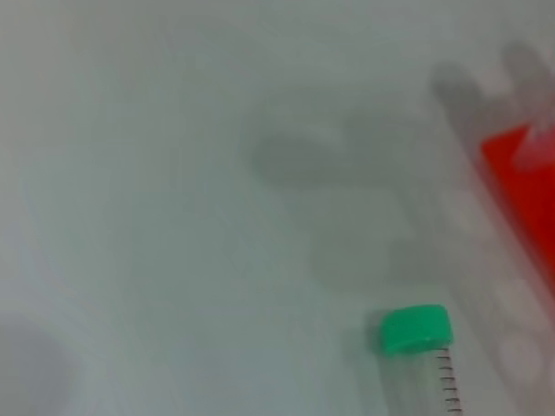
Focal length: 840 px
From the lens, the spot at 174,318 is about 0.23 meters away.
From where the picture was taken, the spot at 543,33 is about 0.34 meters away.
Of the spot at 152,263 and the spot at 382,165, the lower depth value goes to the spot at 152,263.
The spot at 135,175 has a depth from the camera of 0.24 meters.
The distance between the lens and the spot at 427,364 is 0.25 meters.
